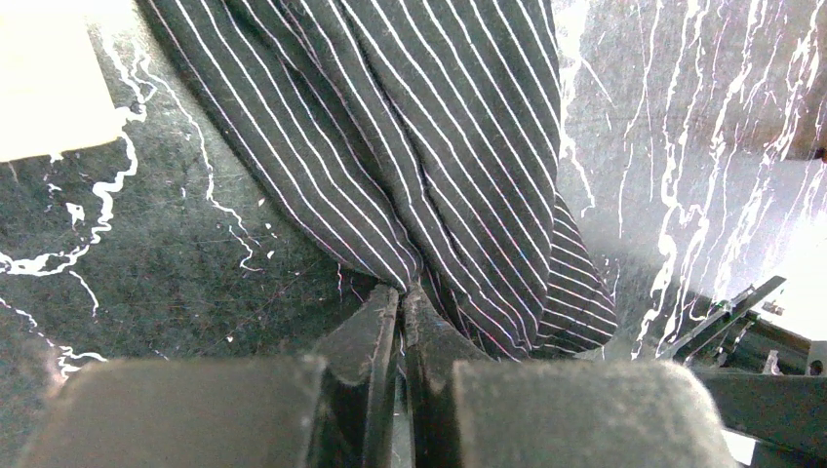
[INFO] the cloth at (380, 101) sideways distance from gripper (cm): left: 0.5
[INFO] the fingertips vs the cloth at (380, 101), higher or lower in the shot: lower
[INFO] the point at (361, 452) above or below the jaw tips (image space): below
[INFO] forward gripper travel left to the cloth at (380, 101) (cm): 2.1
